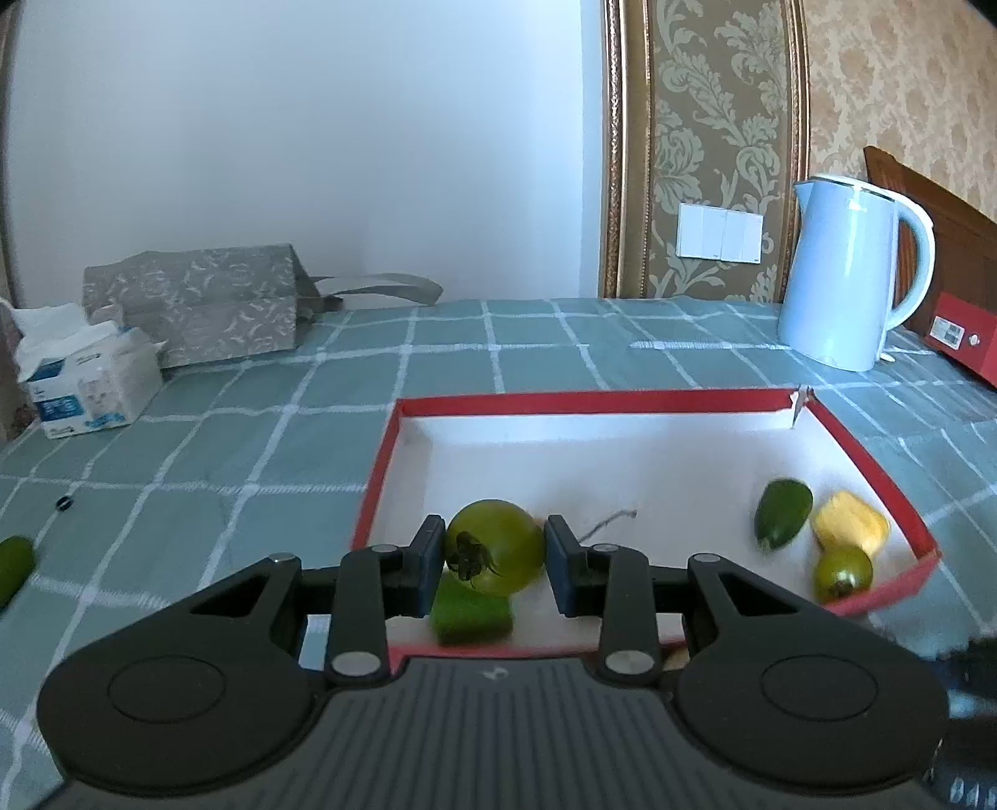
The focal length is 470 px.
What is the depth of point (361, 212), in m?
0.69
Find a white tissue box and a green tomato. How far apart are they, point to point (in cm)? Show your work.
White tissue box: pixel (101, 386), depth: about 31.7 cm
Green tomato: pixel (493, 549), depth: about 13.8 cm
Gap in the image plane: about 36.9 cm
Depth gap = 31.7 - 13.8 = 17.9 cm
Straight-line distance = sqrt(gap in the image plane^2 + depth gap^2) = sqrt(36.9^2 + 17.9^2) = 41.0 cm
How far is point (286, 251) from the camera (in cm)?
43.1
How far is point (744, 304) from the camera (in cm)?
63.5
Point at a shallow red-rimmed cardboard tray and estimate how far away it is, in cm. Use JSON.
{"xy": [683, 460], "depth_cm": 30.0}
